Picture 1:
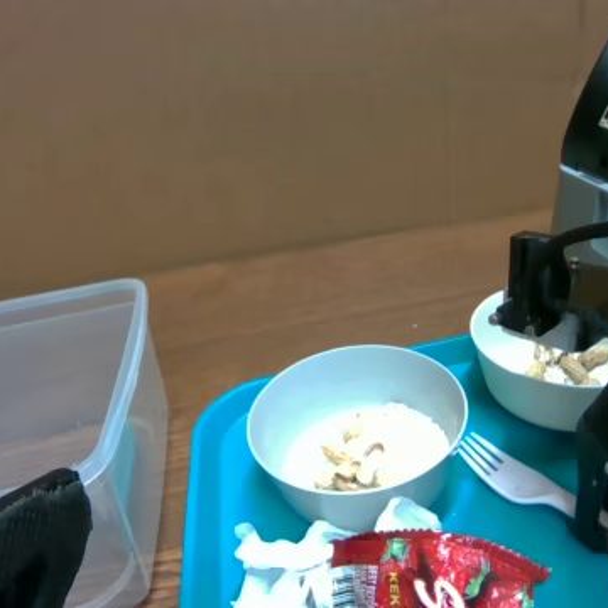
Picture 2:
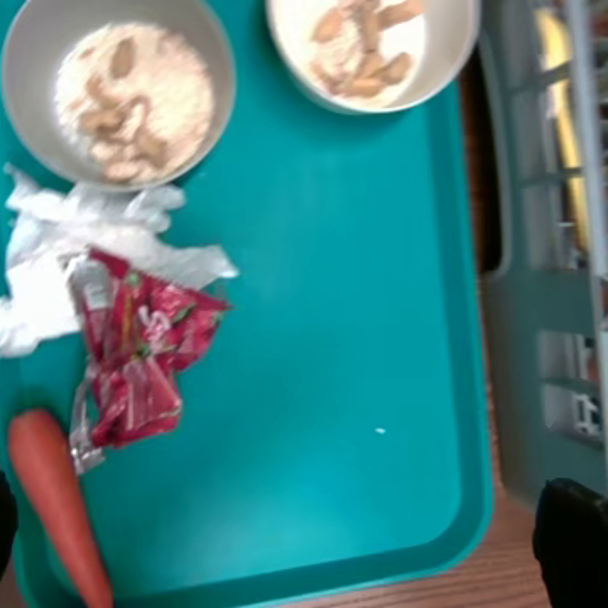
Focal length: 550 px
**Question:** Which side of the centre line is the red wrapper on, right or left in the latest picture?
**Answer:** left

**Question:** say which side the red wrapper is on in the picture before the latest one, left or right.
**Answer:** right

